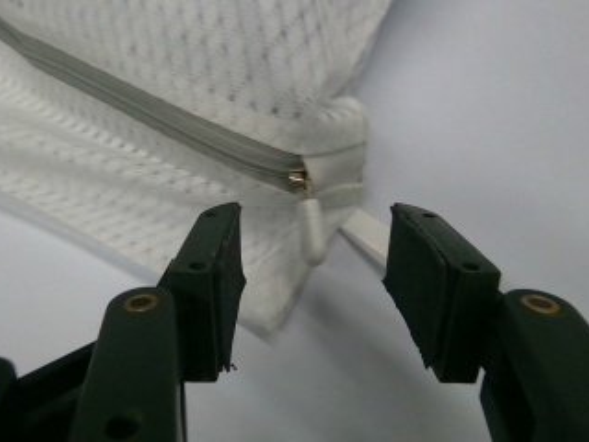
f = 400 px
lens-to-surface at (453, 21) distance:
6.8 inches
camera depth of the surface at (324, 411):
5.0 inches
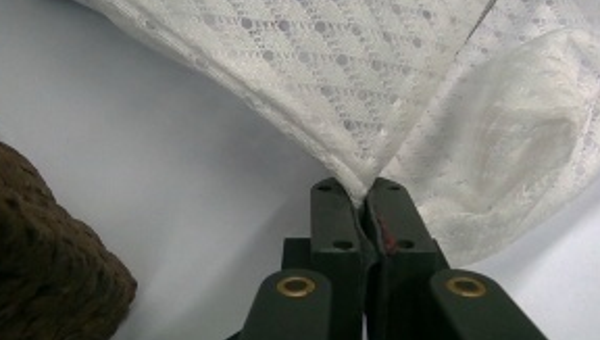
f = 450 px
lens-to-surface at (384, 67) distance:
4.5 inches
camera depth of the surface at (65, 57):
5.2 inches
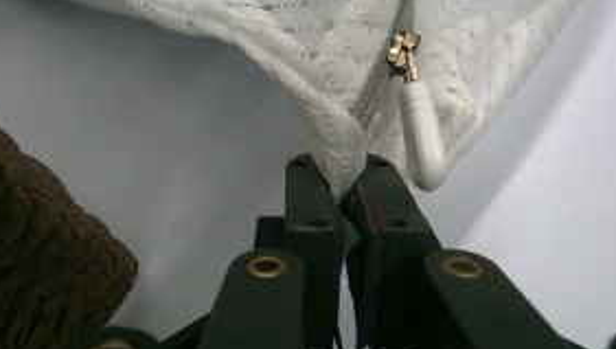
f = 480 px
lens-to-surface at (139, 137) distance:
6.0 inches
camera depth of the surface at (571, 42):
6.9 inches
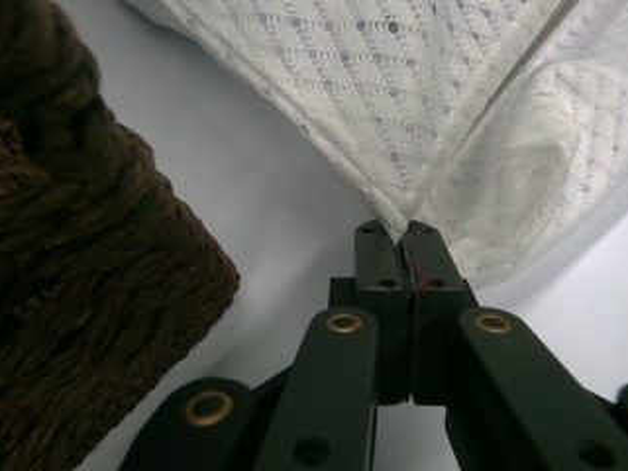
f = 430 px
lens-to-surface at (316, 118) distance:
4.1 inches
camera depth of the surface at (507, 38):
4.8 inches
